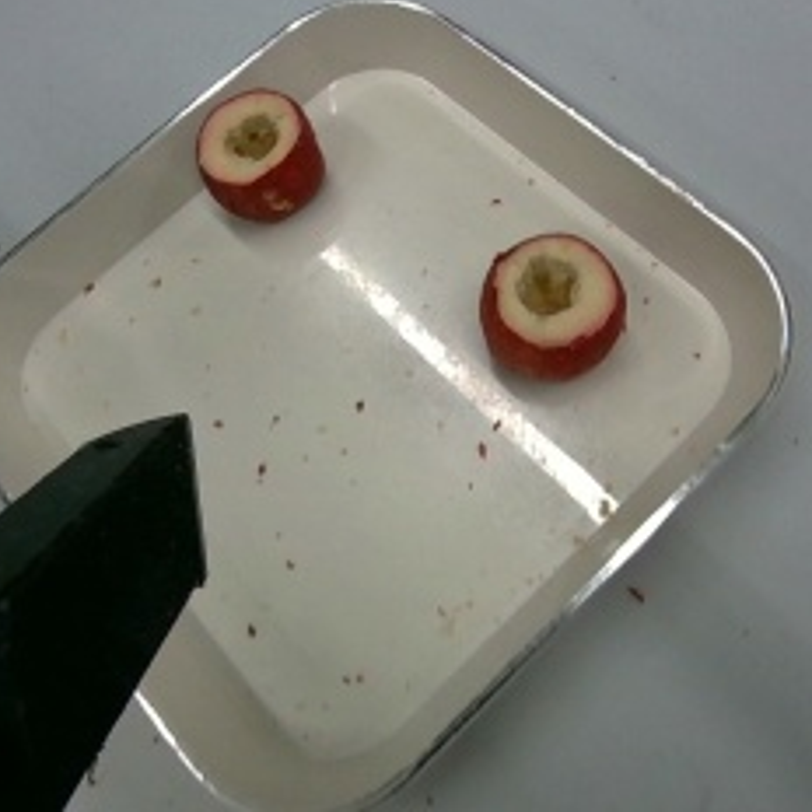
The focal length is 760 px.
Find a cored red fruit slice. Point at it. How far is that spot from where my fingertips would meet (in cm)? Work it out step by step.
Where the fingertips would meet: pixel (520, 435), depth ≈ 11.2 cm
Cored red fruit slice: pixel (264, 169), depth ≈ 17.6 cm
Ahead = object depth - fingertip depth = 17.6 - 11.2 = 6.4 cm
Right of the fingertips ≈ -5.4 cm
Down from the fingertips ≈ -5.8 cm
Total distance = sqrt(ahead^2 + right^2 + down^2) = sqrt(6.4^2 + (-5.4)^2 + (-5.8)^2) = 10.2 cm
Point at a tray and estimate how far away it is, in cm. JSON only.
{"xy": [432, 491], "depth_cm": 16.5}
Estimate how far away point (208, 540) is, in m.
0.17
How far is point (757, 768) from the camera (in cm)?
14.2
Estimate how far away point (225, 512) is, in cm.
17.0
